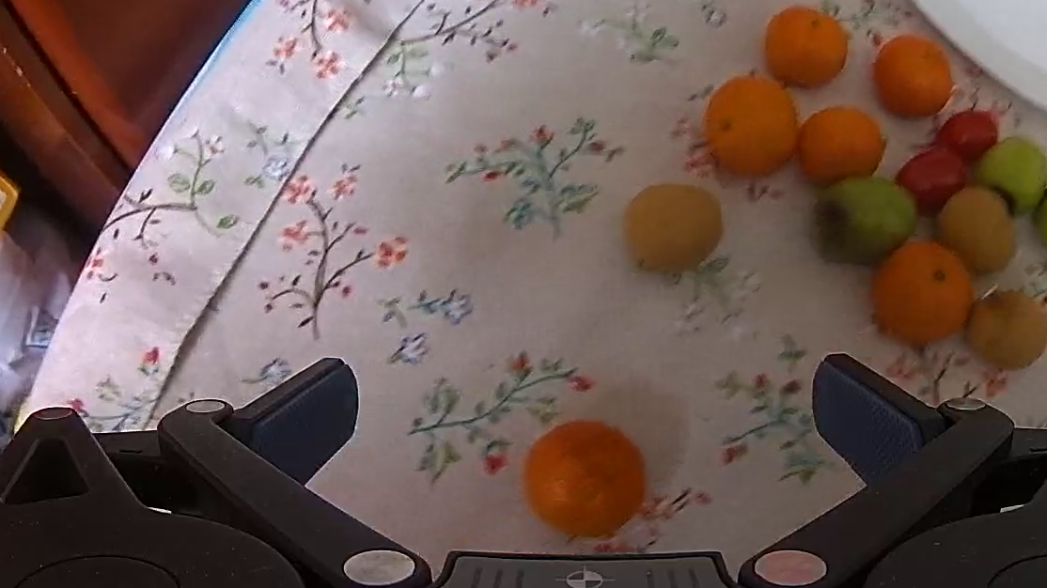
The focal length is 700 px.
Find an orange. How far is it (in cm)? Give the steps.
Position in the image: (583, 471)
Opposite edges: (523, 479), (645, 479)
Span in the image = 645 - 523 = 122 px
Actual span ≈ 3.1 cm
Depth = focal length × actual span / span in the image = 700 × 3.1 / 122 = 17.8 cm
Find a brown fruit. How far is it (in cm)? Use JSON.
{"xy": [974, 225], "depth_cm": 20.8}
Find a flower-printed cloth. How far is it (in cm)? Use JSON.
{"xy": [399, 175], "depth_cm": 23.9}
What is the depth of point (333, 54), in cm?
24.9
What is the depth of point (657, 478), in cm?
18.7
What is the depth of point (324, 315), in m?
0.211
